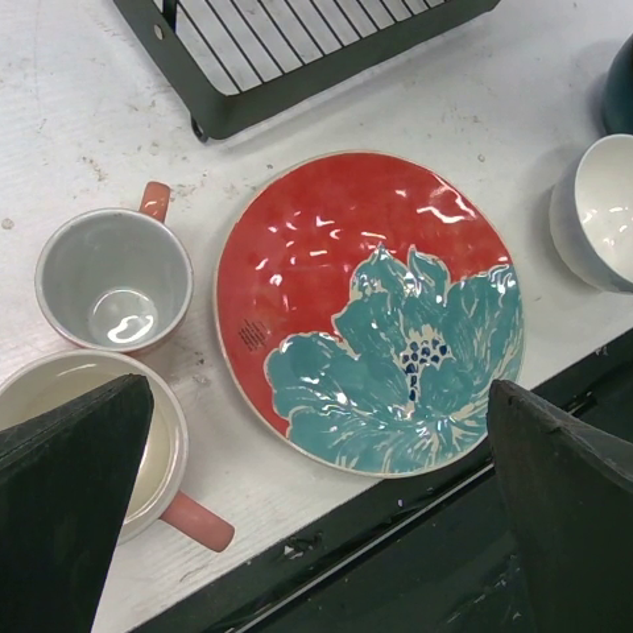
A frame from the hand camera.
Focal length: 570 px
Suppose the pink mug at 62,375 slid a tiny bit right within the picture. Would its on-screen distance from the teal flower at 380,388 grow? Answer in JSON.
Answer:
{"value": "no"}
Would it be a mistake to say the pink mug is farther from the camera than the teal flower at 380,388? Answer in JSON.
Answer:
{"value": "yes"}
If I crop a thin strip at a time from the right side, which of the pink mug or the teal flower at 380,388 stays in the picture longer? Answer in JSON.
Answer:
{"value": "the pink mug"}
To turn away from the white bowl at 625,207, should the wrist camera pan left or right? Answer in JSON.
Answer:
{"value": "left"}
